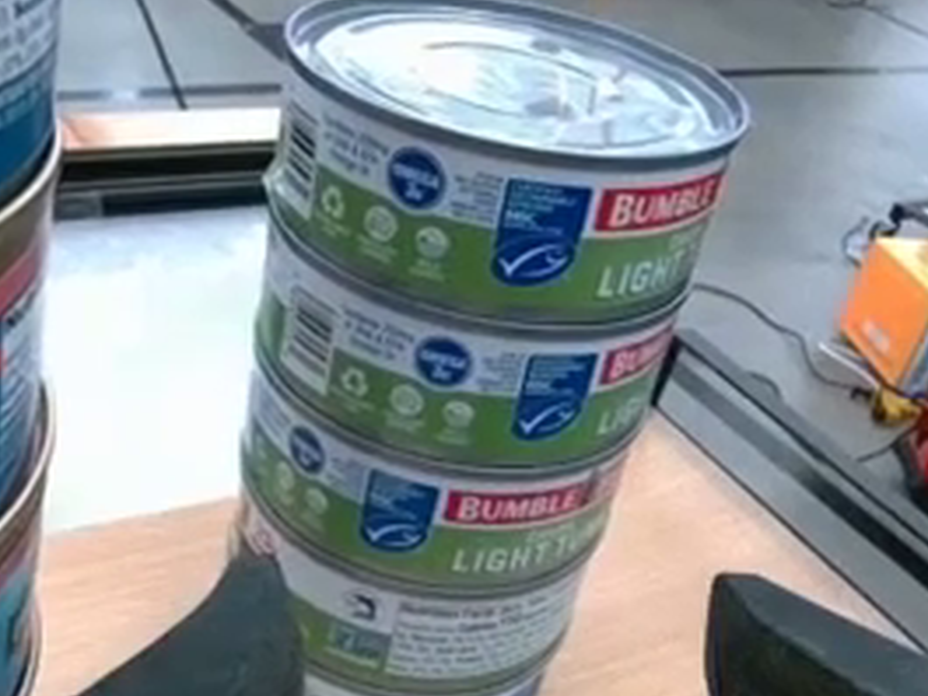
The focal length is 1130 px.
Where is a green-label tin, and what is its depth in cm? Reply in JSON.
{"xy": [442, 529], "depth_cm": 21.9}
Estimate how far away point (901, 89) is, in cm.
461.5
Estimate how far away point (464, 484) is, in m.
0.213
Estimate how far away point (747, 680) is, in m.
0.093
